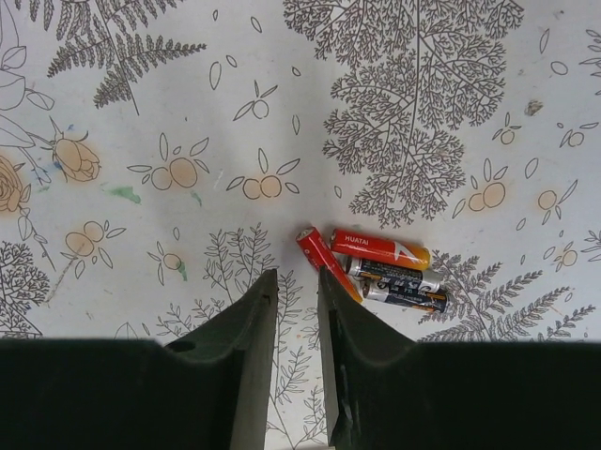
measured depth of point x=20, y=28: 13.2 centimeters
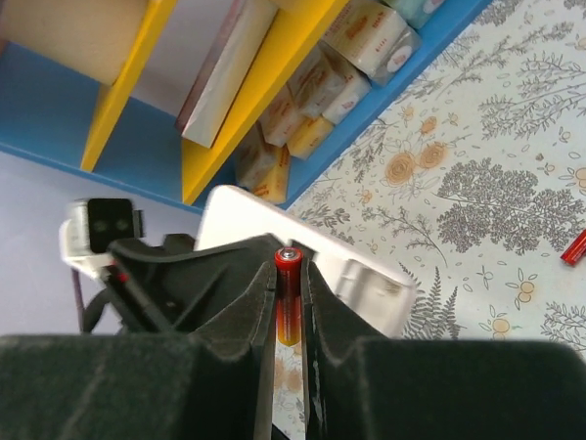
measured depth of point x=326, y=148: 53.4 centimeters
